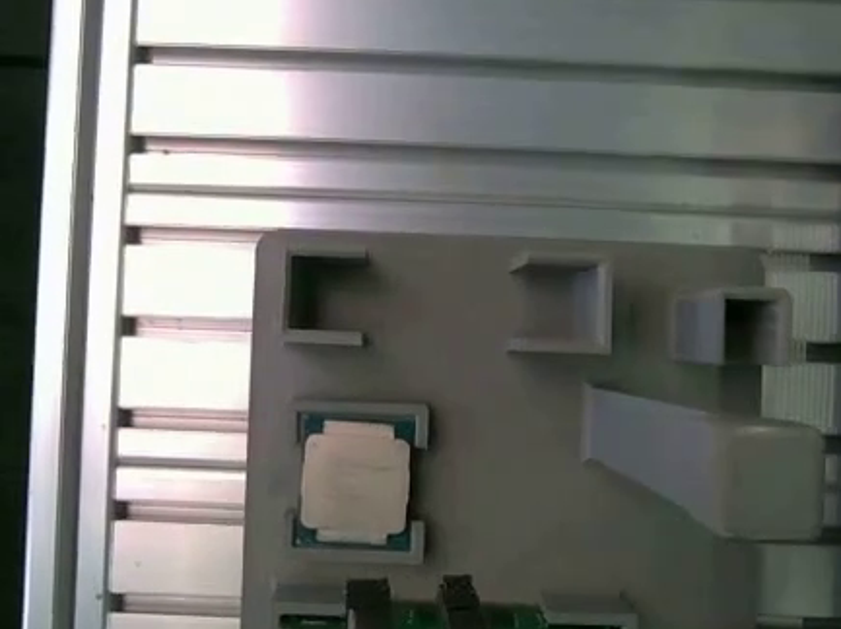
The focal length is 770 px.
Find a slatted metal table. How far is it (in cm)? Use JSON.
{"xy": [490, 109], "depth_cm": 33.8}
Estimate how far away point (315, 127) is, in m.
0.338
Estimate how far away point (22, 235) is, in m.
1.187
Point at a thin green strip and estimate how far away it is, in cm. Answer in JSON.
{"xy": [527, 624], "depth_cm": 30.9}
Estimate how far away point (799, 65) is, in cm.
33.8
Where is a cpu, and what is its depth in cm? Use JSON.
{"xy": [360, 484], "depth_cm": 31.2}
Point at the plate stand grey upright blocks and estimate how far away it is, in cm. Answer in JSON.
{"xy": [711, 464], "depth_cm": 19.1}
